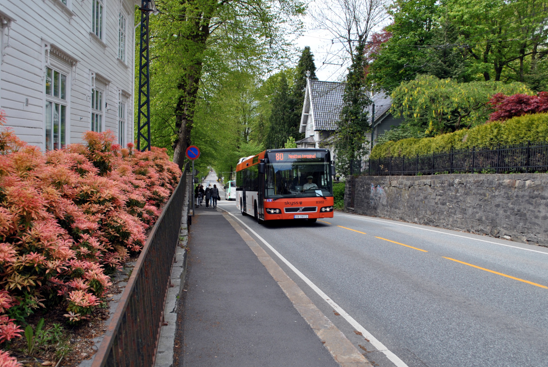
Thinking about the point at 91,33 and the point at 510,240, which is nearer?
the point at 91,33

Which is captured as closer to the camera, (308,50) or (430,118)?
(430,118)

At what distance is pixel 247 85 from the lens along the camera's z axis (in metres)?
25.1

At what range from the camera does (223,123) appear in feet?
98.2

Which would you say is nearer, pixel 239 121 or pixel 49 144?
pixel 49 144

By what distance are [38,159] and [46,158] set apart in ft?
2.38

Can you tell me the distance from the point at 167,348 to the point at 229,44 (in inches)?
819

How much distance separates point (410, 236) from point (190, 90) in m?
13.9

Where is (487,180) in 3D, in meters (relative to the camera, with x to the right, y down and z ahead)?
(7.54, -0.12, 15.35)

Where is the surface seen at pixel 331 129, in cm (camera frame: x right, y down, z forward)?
(600, -563, 4507)

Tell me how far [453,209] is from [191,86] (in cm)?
1356

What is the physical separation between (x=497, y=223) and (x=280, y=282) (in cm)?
1023

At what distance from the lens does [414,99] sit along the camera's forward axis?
24100mm

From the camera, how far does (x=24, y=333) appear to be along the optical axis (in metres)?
2.93

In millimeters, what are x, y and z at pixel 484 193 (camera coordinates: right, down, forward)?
(7454, 370, 15354)

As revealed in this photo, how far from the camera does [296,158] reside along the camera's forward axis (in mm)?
16554

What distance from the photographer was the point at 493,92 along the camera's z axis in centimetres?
2266

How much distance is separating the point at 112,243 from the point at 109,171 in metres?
1.99

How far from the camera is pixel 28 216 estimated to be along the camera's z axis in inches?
122

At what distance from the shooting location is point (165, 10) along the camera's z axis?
2167 centimetres

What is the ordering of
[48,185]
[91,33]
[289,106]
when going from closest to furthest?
1. [48,185]
2. [91,33]
3. [289,106]

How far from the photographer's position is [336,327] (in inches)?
205

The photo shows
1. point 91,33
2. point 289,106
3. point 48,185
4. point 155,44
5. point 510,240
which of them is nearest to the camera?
point 48,185
